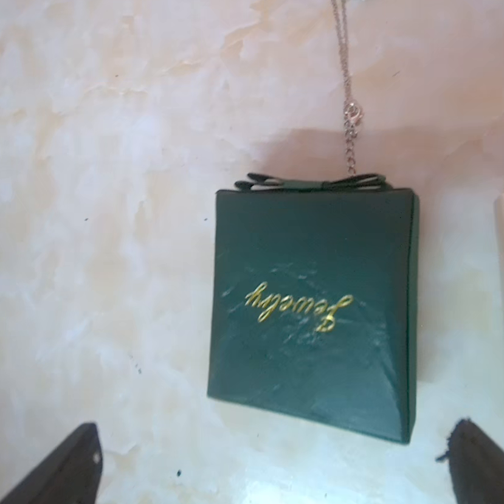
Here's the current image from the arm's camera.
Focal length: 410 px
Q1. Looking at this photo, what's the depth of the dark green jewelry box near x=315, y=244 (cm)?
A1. 16.1

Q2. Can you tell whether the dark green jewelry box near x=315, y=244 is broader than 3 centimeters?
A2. Yep.

